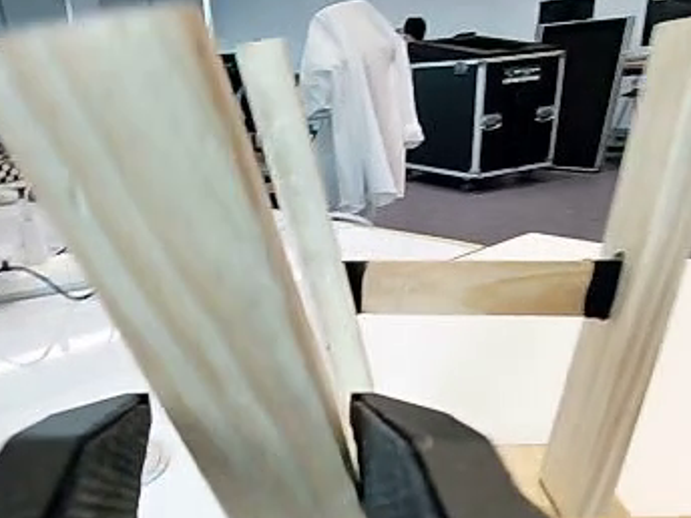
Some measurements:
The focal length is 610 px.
**Question:** The point at x=639, y=213 and the point at x=101, y=249: which of them is farther from the lens?
A) the point at x=639, y=213
B) the point at x=101, y=249
**Answer:** A) the point at x=639, y=213

**Question:** Based on this photo, what's the distance between the point at x=99, y=444 and the point at x=109, y=129?
A) 13 centimetres
B) 6 centimetres
C) 9 centimetres
D) 4 centimetres
**Answer:** D) 4 centimetres

**Question:** Where along the depth axis is the point at x=99, y=444, counting from the camera?
A) 7 centimetres
B) 15 centimetres
**Answer:** A) 7 centimetres

**Question:** Tell me the distance from the camera to the point at x=217, y=380.
A) 3 centimetres
B) 5 centimetres
C) 9 centimetres
**Answer:** C) 9 centimetres

